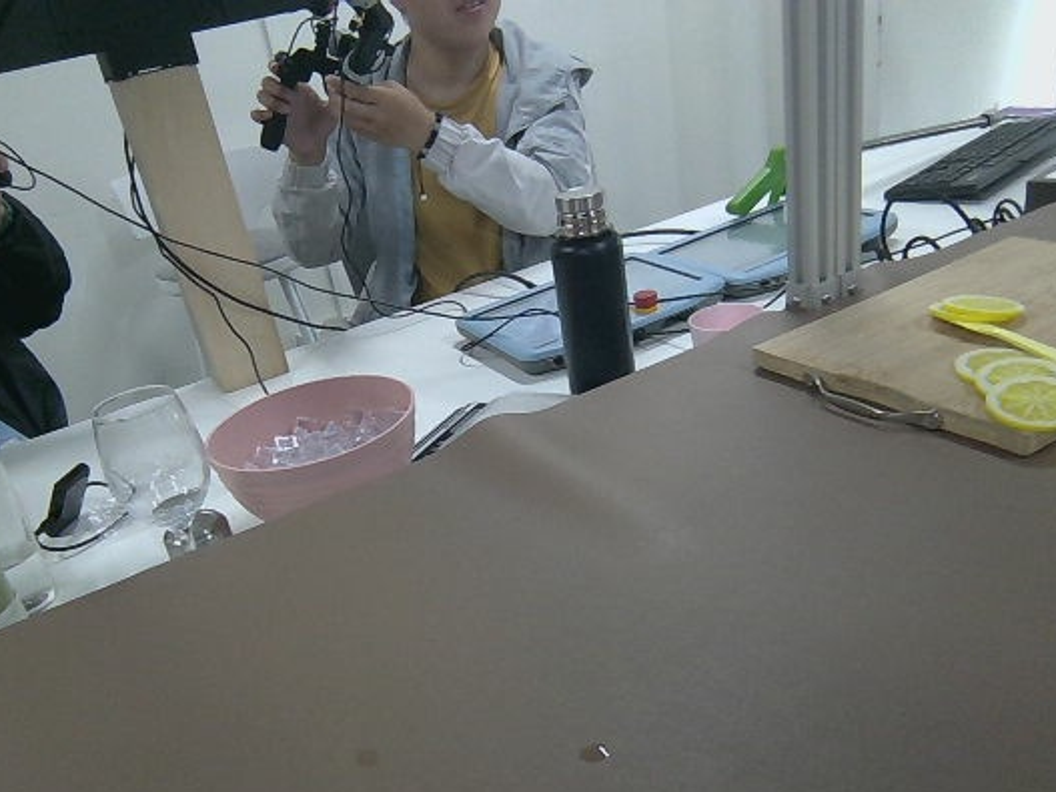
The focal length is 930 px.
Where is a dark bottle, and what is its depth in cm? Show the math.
Position in the image: (590, 269)
Opposite edges: (558, 293), (625, 284)
Size in the image = sqrt((625 - 558)^2 + (293 - 284)^2) = 68 px
Actual size: about 6.6 cm
Depth = focal length * actual size / size in the image = 930 * 6.6 / 68 = 90.3 cm
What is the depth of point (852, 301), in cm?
82.9
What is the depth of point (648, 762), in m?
0.418
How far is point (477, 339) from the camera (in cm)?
118.3
